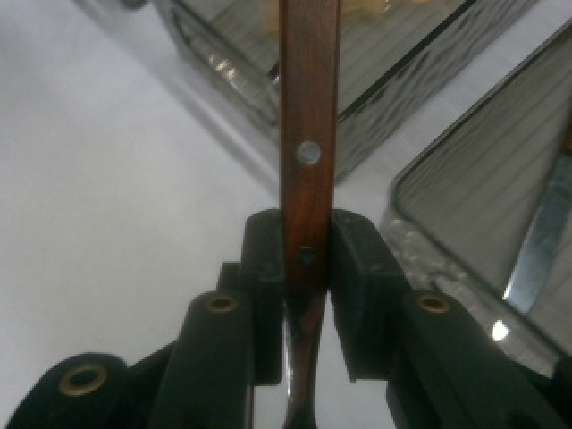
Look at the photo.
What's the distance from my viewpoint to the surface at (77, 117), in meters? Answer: 0.259m
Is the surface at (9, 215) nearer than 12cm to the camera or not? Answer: no
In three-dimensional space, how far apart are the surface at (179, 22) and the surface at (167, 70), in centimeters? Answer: 5.7cm
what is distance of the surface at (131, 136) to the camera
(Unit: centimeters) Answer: 25.1cm
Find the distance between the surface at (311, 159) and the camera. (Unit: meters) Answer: 0.083m
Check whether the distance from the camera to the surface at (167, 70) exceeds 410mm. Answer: no
